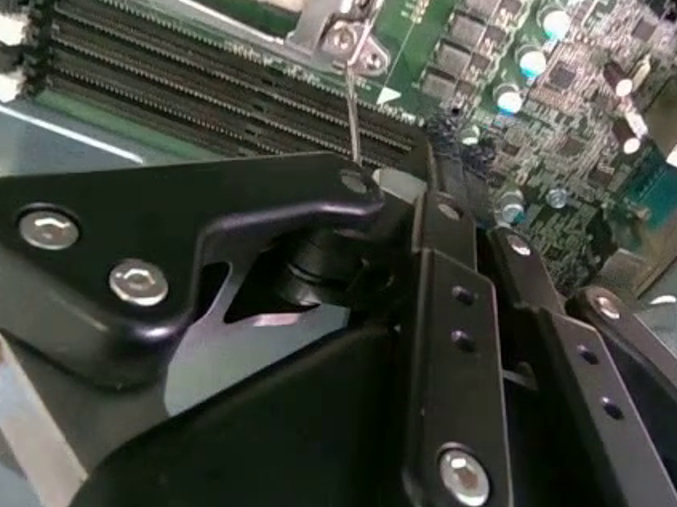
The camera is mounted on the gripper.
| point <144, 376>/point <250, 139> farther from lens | Point <250, 139>. |
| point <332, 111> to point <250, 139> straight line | 3.1 cm. |
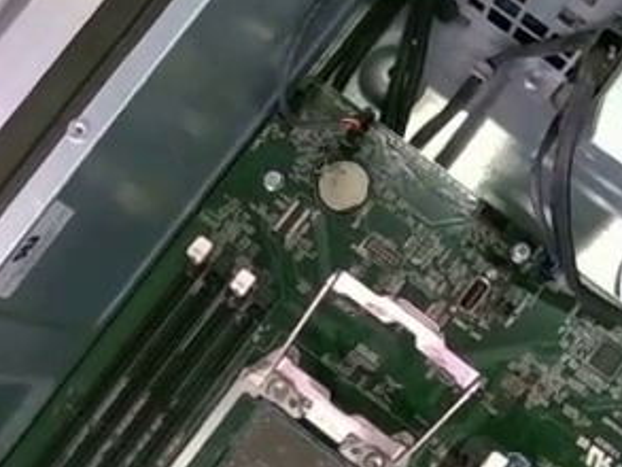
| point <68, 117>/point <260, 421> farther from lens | Point <260, 421>. |
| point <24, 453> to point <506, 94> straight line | 24.3 cm. |
